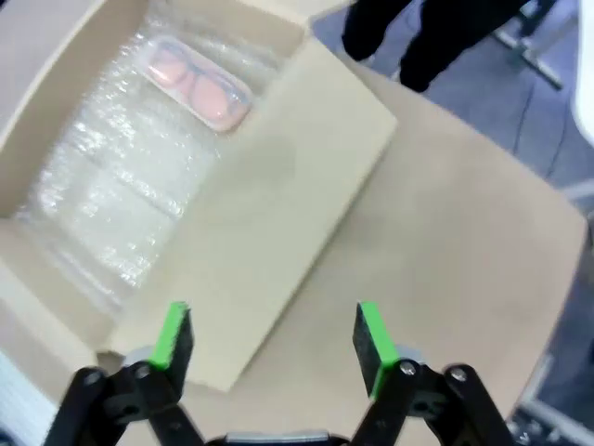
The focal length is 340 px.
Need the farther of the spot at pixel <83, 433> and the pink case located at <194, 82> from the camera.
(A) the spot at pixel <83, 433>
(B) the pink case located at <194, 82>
B
